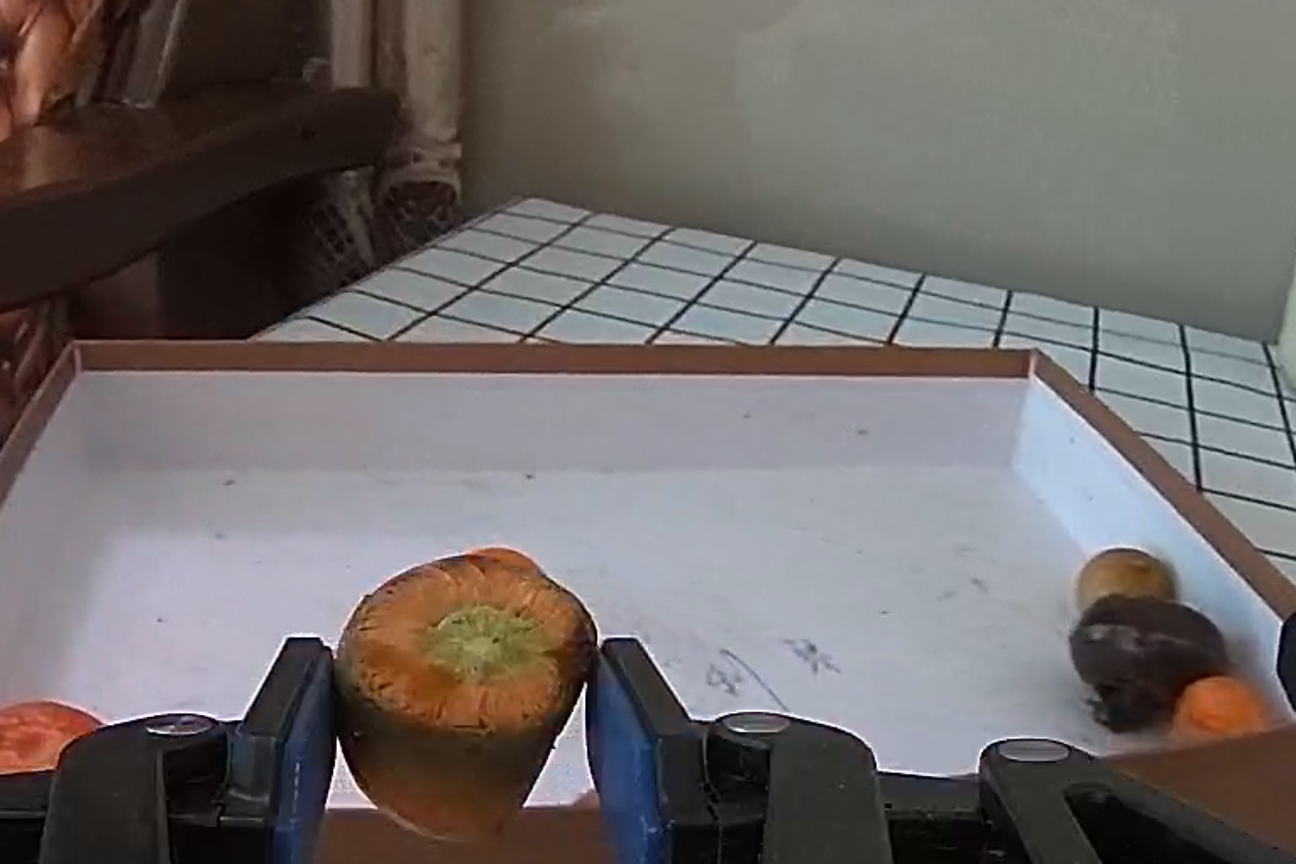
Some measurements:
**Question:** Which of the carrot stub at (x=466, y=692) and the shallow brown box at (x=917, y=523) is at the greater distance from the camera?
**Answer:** shallow brown box

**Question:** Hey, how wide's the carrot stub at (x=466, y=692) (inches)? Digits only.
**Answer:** 1.1

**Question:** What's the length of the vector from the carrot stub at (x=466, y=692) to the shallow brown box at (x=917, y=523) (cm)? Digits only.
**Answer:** 29.3

